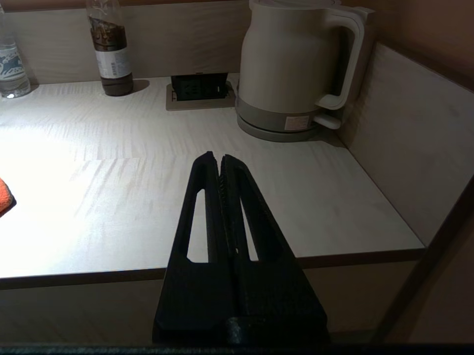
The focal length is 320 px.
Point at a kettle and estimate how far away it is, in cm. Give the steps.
Pixel: (290, 51)
Opposite edges: (241, 62), (361, 76)
Apparent size = sqrt((361 - 241)**2 + (76 - 62)**2) = 121 px
Physical size ~ 16.8 cm
Depth = focal length * physical size / apparent size = 320 * 16.8 / 121 = 44.4 cm
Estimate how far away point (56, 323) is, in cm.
36.3
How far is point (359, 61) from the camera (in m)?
0.390
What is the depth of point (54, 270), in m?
0.323
